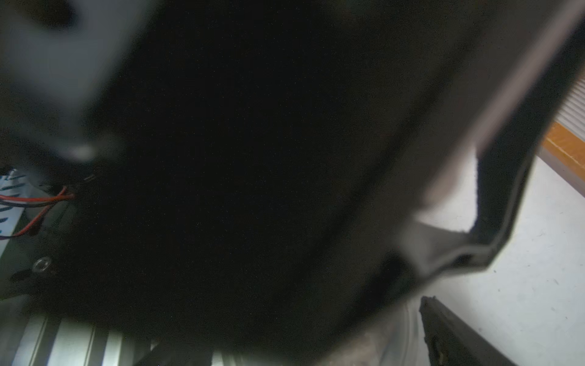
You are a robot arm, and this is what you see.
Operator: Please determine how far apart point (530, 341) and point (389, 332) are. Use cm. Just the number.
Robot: 8.8
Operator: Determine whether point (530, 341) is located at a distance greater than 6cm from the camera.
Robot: Yes
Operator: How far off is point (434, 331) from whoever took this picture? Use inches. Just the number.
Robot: 3.0
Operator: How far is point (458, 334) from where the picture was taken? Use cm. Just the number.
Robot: 6.6
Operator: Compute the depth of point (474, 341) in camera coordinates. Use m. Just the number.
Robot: 0.064
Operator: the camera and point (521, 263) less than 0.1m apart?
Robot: No
